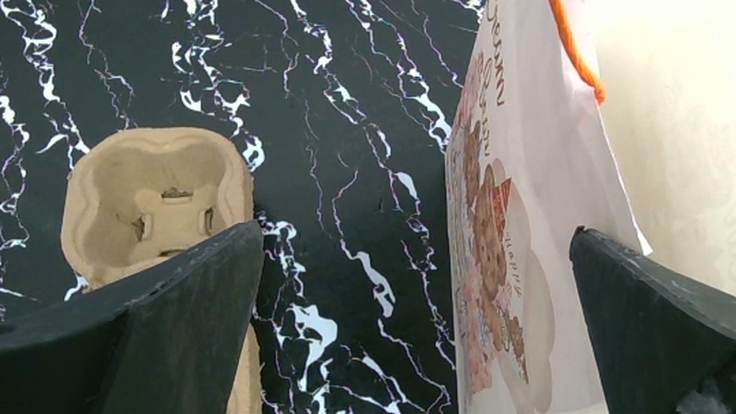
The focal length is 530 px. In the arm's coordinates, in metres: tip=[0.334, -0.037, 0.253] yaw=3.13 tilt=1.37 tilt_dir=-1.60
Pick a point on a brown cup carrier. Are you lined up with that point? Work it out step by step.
Brown cup carrier: at (153, 191)
Going straight down, the gripper lands at: (396, 374)
Offset right in the picture ≈ -0.175 m
Offset up in the picture ≈ 0.111 m
Picture right, in the arm's axes = (cos(yaw), sin(yaw)) = (cos(3.13), sin(3.13)) = (-1.000, 0.012)
Picture up, in the arm's axes = (-sin(yaw), cos(yaw)) = (-0.012, -1.000)
Move = offset right * picture right + offset up * picture up = -0.175 * (-1.000, 0.012) + 0.111 * (-0.012, -1.000) = (0.174, -0.113) m
New position = tip + move = (0.334, -0.037) + (0.174, -0.113) = (0.508, -0.150) m
Length of the move = sqrt(0.174^2 + (-0.113)^2) = 0.207 m
Lined up (within 0.02 m)? 0.207 >= 0.02, so no
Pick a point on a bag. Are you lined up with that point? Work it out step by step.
Bag: at (717, 11)
Going straight down, the gripper lands at: (396, 374)
Offset right in the picture ≈ 0.142 m
Offset up in the picture ≈ 0.134 m
Picture right, in the arm's axes = (cos(yaw), sin(yaw)) = (cos(3.13), sin(3.13)) = (-1.000, 0.012)
Picture up, in the arm's axes = (-sin(yaw), cos(yaw)) = (-0.012, -1.000)
Move = offset right * picture right + offset up * picture up = 0.142 * (-1.000, 0.012) + 0.134 * (-0.012, -1.000) = (-0.144, -0.132) m
New position = tip + move = (0.334, -0.037) + (-0.144, -0.132) = (0.190, -0.169) m
Length of the move = sqrt((-0.144)^2 + (-0.132)^2) = 0.195 m
Lined up (within 0.02 m)? 0.195 >= 0.02, so no
